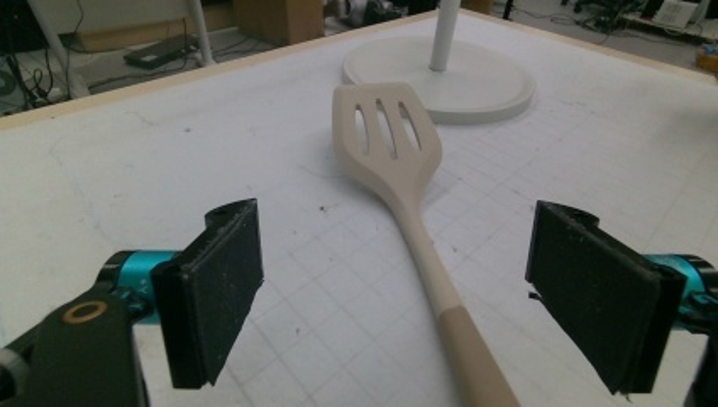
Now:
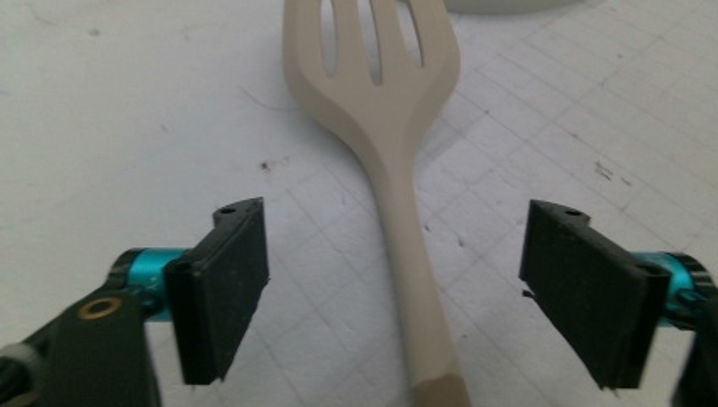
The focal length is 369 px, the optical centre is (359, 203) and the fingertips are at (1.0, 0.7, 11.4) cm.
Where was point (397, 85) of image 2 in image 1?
[406, 160]
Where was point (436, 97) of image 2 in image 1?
[430, 167]
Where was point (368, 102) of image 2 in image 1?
[390, 168]
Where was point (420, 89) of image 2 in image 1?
[420, 162]
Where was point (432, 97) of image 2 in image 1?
[428, 167]
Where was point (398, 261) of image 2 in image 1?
[418, 259]
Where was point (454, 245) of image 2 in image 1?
[451, 250]
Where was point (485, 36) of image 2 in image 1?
[453, 136]
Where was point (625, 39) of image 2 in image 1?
[539, 140]
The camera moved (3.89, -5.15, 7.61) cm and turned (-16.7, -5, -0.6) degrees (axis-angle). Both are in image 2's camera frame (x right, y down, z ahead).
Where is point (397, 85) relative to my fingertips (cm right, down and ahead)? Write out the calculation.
Same point in image 1: (406, 160)
Lens distortion: small
Without the rotation = (406, 160) rotated by (16.7, 5, 0.6) degrees = (446, 43)
Disparity in x = 446 - 397 = 49 px
Pixels from centre = 446 - 359 = 87 px
Depth = (focal length · move right - pixels from centre · move ahead) / disparity = (369 · 3.89 - 87 · 7.61) / 49 = (1435.41 - 662.07) / 49 = 773.34 / 49 = 15.8 cm
Right of the camera = (x - centre x) · depth / focal length = (397 - 359) · 15.8 / 369 = 1.6 cm
Down from the camera = (y - centre y) · depth / focal length = (85 - 203) · 15.8 / 369 = -5.1 cm
Offset = (right, down, depth) - fingertips = (1.6, -5.1, 15.8) - (1.0, 0.7, 11.4) = (0.6, -5.8, 4.4) cm
Would the fingertips close on that exact spot? no
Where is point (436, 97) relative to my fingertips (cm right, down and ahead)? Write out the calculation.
Same point in image 1: (430, 167)
Lens distortion: small
Without the rotation = (430, 167) rotated by (16.7, 5, 0.6) degrees = (472, 51)
Disparity in y = 51 - 97 = -46 px
Pixels from centre = 51 - 203 = -152 px
Depth = (focal length · move down - pixels from centre · move ahead) / disparity = (369 · (-5.15) - (-152) · 7.61) / (-46) = (-1900.35 - (-1156.72)) / (-46) = -743.63 / (-46) = 16.2 cm
Right of the camera = (x - centre x) · depth / focal length = (436 - 359) · 16.2 / 369 = 3.4 cm
Down from the camera = (y - centre y) · depth / focal length = (97 - 203) · 16.2 / 369 = -4.7 cm
Offset = (right, down, depth) - fingertips = (3.4, -4.7, 16.2) - (1.0, 0.7, 11.4) = (2.4, -5.4, 4.8) cm
Would the fingertips close on that exact spot? no
